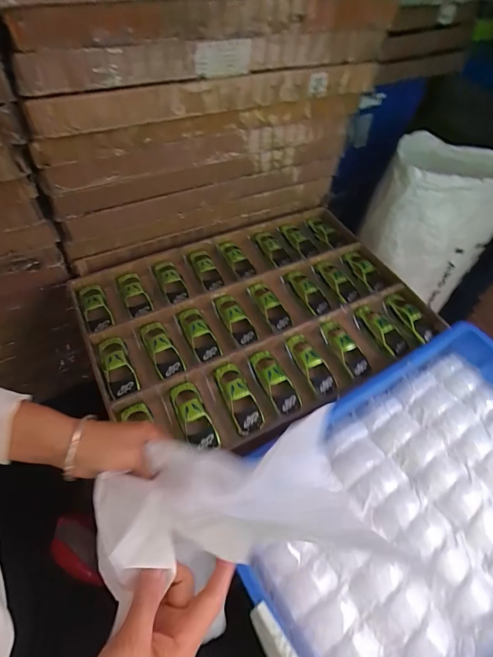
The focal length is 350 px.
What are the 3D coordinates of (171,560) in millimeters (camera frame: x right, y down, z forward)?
(-63, 195, 299)

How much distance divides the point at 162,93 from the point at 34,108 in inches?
7.35

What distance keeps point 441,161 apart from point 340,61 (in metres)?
0.390

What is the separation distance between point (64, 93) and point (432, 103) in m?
1.194

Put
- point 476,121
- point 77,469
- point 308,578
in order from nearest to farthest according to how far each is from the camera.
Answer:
point 77,469 < point 308,578 < point 476,121

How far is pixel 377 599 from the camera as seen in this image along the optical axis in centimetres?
42.7

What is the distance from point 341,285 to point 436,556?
19.82 inches

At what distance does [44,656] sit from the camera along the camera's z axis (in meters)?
0.428

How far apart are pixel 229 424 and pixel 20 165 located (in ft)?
1.732

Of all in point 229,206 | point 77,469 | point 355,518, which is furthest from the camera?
point 229,206

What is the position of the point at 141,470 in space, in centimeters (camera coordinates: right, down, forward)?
(-10.4, 14.1, 35.3)

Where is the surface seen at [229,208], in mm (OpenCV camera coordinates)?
(-39, -270, 801)

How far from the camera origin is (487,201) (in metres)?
0.844

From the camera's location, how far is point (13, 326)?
0.770 m

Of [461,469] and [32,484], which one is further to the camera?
[32,484]

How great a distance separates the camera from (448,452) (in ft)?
1.795

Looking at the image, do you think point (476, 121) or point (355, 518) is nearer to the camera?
point (355, 518)

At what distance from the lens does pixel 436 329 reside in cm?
72.4

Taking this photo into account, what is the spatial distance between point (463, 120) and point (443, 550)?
147.0 centimetres

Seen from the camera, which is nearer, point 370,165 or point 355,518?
point 355,518

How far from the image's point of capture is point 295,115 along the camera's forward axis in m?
0.700

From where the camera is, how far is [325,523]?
46.7 cm

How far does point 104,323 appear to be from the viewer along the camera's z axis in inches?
26.76
